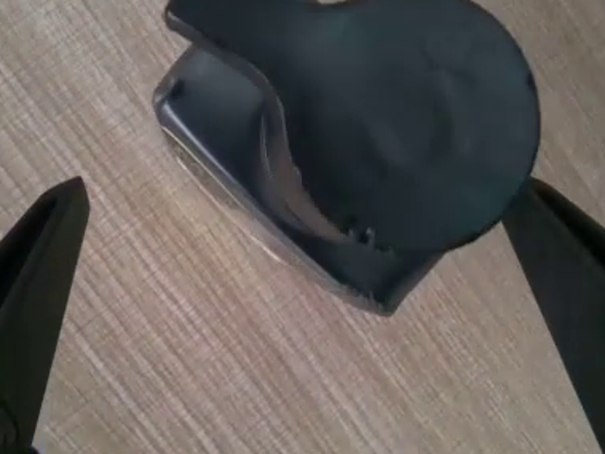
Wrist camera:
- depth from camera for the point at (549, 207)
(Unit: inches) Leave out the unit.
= 4.3
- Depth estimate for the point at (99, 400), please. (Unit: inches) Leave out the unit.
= 6.7
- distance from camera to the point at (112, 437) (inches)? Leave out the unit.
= 6.8
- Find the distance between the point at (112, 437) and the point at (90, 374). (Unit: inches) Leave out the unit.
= 0.9
